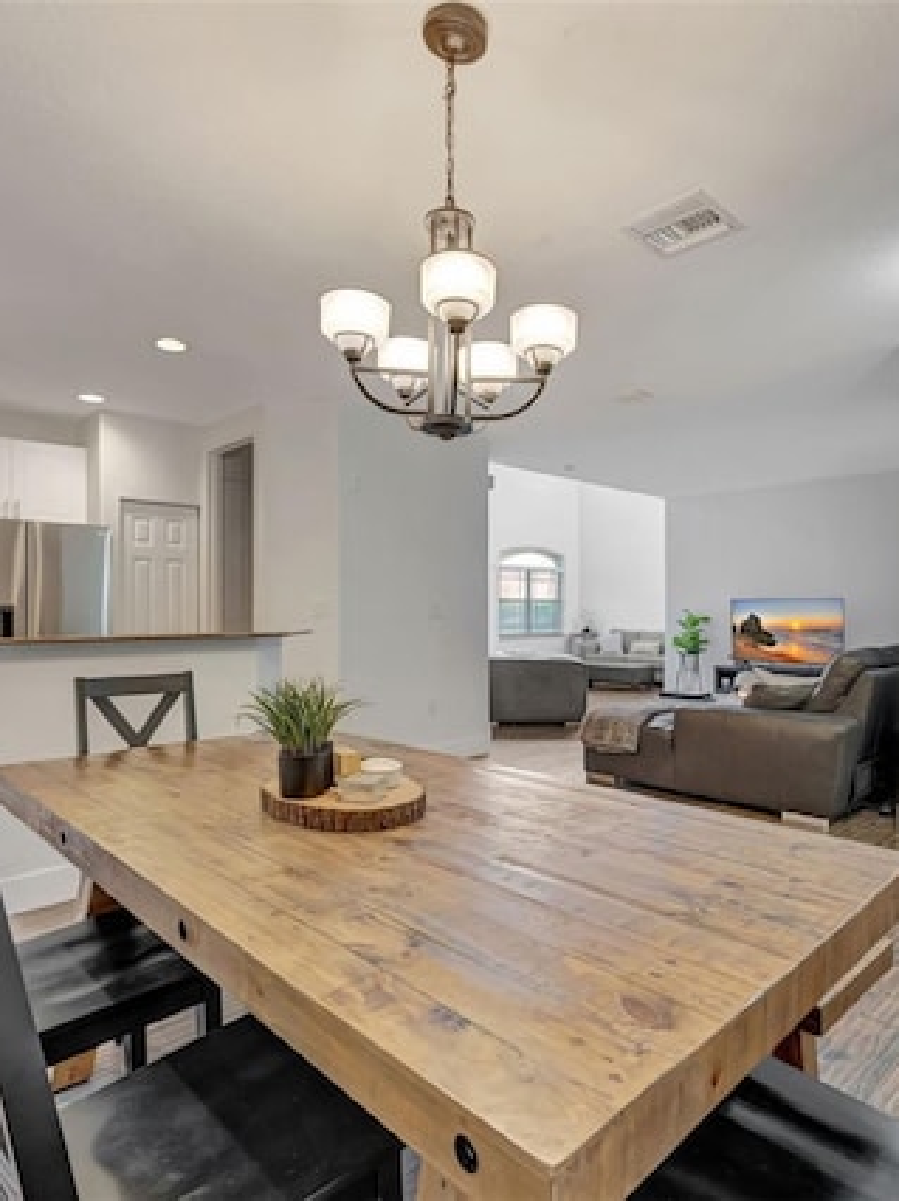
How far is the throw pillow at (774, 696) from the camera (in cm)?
422.9
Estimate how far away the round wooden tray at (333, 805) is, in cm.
141.0
